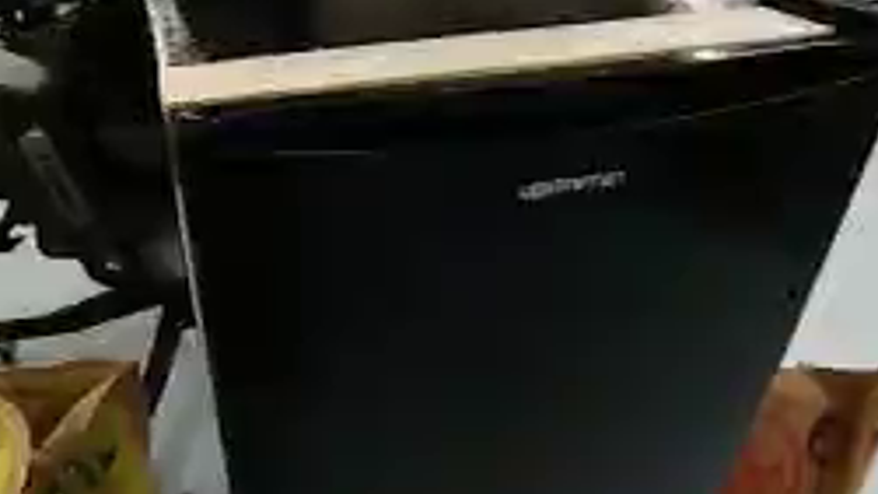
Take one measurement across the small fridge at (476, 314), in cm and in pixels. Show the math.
True size ≈ 44.4 cm
Opposite edges: (208, 359), (823, 258)
Apparent size = √((823 − 208)² + (359 − 258)²) = 623 px
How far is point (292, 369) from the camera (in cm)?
54.2
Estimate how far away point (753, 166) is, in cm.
53.3
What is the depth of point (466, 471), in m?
0.66
